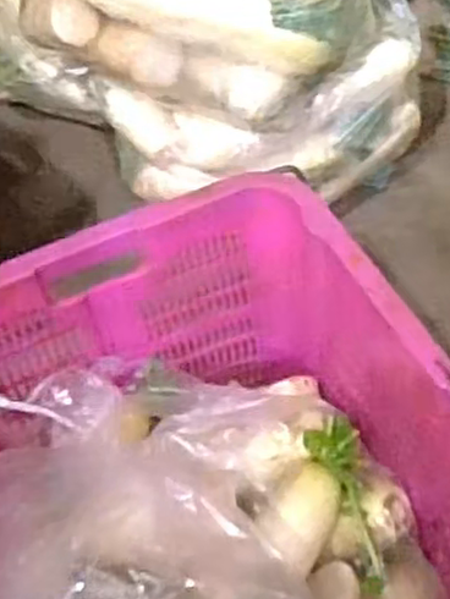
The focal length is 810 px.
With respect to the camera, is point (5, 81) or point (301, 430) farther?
point (5, 81)

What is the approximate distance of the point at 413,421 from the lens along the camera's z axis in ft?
2.53

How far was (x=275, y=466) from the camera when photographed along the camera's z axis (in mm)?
866

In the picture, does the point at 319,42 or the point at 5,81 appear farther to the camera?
the point at 5,81

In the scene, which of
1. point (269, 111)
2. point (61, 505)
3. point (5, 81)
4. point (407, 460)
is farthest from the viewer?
point (5, 81)

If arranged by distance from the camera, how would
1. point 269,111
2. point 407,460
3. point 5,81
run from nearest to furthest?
1. point 407,460
2. point 269,111
3. point 5,81

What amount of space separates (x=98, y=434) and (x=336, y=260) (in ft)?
0.98

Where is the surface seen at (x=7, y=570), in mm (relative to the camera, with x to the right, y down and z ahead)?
(-161, 198, 649)

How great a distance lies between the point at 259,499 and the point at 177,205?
1.025 ft

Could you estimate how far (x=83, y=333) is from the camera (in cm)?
89.1

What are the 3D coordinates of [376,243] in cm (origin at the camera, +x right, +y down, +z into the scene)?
(22.7, -8.5, 121.1)

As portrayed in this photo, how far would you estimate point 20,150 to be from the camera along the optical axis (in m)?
1.40

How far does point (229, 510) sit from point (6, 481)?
0.715 ft

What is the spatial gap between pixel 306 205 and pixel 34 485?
35.7cm

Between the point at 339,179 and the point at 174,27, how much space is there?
12.87 inches

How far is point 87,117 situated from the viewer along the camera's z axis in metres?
1.39

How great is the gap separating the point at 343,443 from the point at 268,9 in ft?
1.58

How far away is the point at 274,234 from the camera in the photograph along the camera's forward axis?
2.842ft

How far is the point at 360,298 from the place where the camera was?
0.77 m

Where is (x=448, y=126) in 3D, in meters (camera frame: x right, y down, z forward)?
(0.374, -0.289, 1.317)

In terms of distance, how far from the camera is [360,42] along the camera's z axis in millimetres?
1014

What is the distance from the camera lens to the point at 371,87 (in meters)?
1.05

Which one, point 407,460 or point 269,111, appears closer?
point 407,460
